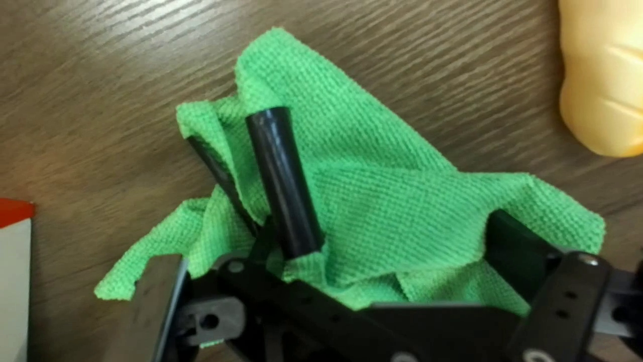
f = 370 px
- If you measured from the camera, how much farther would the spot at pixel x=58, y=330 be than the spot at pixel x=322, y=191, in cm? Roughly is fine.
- About 4 cm.
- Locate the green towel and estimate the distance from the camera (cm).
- x=382, y=201, 14 cm
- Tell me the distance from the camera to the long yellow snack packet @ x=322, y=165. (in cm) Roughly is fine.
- I don't see any long yellow snack packet in this image.
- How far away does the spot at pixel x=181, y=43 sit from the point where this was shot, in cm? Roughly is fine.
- I'd say 15 cm.
